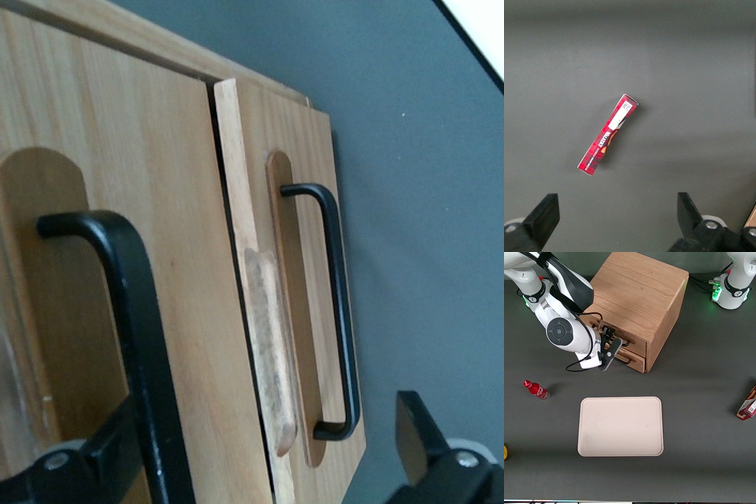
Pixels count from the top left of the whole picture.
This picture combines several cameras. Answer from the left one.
### How far are the tips of the gripper jaws from the like handle at column 336, row 311?
(a) 71 millimetres
(b) 110 millimetres
(c) 46 millimetres
(d) 30 millimetres
b

